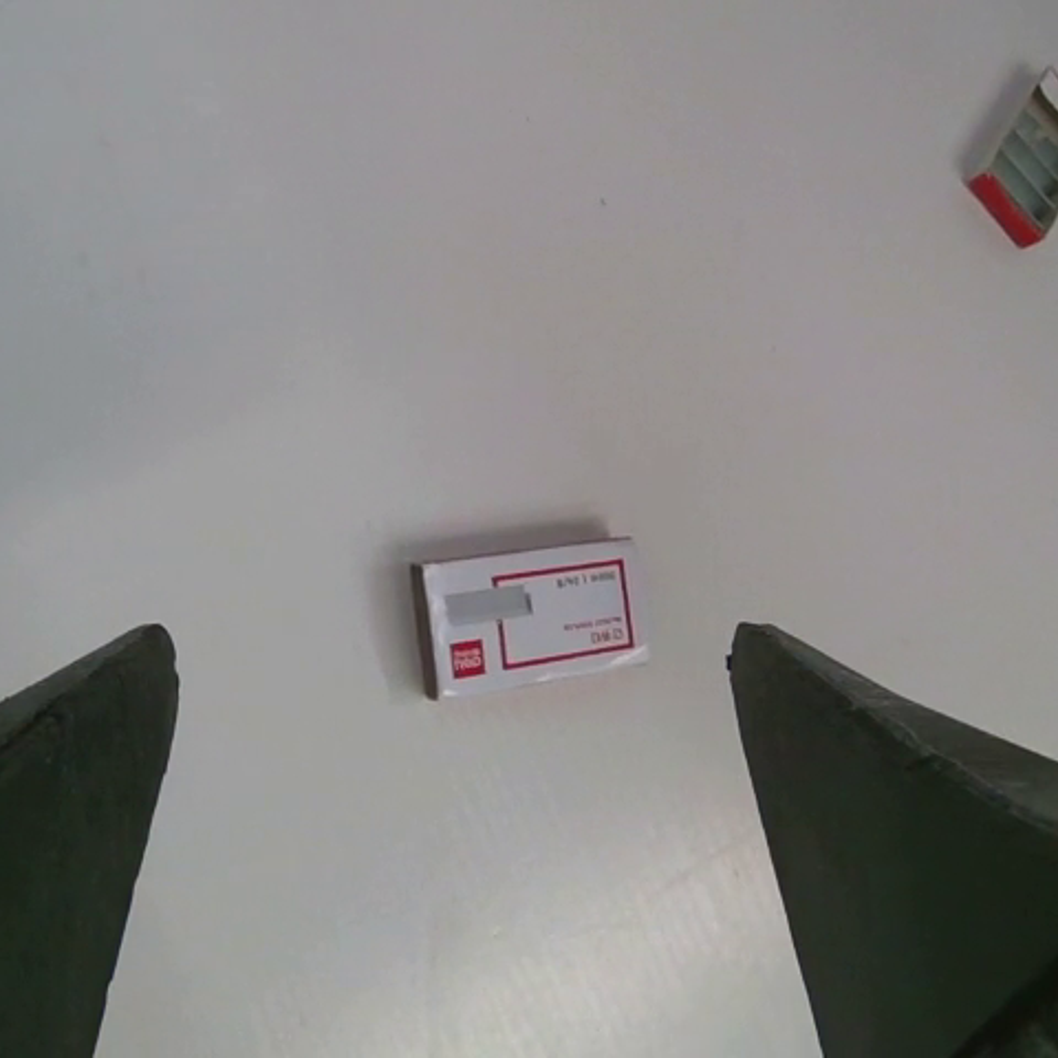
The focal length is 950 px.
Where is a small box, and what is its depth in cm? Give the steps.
Position in the image: (532, 616)
Edges: (523, 553), (539, 682)
Size in the image = sqrt((539 - 523)^2 + (682 - 553)^2) = 130 px
Physical size: about 3.8 cm
Distance = focal length * physical size / size in the image = 950 * 3.8 / 130 = 27.8 cm
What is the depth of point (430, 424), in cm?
28.2
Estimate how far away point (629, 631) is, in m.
0.291
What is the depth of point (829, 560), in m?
0.330
